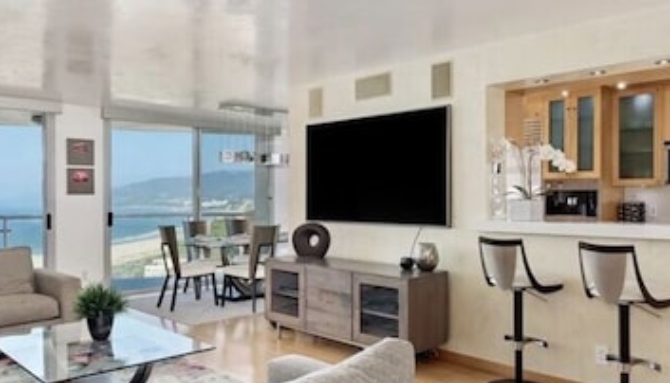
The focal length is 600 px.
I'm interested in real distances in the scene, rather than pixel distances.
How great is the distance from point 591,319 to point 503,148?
1.28 m

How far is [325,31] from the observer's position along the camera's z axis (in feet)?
12.8

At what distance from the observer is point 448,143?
4.49 m

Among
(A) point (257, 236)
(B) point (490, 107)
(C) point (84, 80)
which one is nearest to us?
(B) point (490, 107)

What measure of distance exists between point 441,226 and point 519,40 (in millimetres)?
1453

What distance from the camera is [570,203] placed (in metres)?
5.86

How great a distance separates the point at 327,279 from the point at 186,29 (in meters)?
2.17

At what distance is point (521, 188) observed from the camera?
13.8 feet

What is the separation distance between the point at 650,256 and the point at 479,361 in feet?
4.67

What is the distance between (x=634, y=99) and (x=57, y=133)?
6099mm

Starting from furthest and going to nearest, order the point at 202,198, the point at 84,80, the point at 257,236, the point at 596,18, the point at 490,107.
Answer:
the point at 202,198, the point at 257,236, the point at 84,80, the point at 490,107, the point at 596,18

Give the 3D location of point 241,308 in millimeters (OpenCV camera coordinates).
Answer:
(-1033, 1298, 6657)

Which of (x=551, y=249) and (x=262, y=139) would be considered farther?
(x=262, y=139)

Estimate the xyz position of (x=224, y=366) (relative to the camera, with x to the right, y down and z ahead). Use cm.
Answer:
(-81, 129, 440)

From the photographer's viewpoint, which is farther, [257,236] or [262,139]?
[262,139]

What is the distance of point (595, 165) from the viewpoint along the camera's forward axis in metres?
5.54

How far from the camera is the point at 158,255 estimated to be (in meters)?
8.08

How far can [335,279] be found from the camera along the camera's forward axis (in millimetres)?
4730

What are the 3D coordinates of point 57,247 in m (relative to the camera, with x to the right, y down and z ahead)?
(-3.16, 0.64, 6.85)

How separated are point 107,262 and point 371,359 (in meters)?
6.23

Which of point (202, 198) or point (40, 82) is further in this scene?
point (202, 198)

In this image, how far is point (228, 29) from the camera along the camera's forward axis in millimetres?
3848

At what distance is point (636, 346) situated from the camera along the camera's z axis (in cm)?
359
